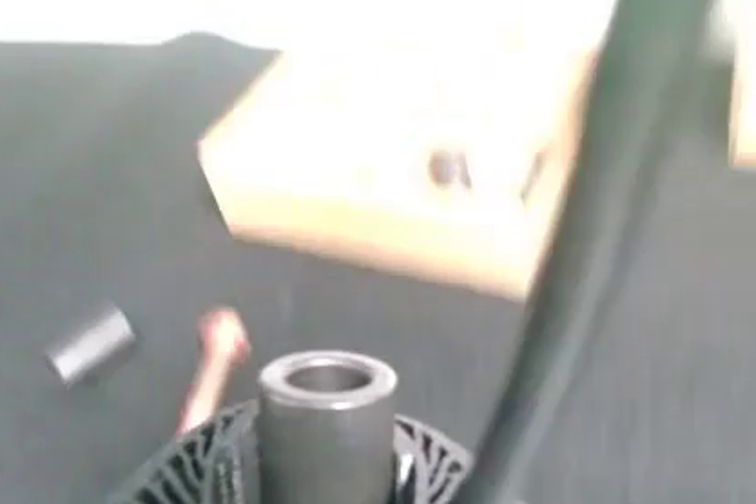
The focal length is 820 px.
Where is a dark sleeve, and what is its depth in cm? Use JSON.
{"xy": [323, 495], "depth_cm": 11.1}
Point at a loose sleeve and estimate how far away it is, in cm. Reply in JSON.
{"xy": [91, 341], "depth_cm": 35.9}
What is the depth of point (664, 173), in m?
0.37
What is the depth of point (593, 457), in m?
0.28
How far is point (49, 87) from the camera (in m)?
0.51
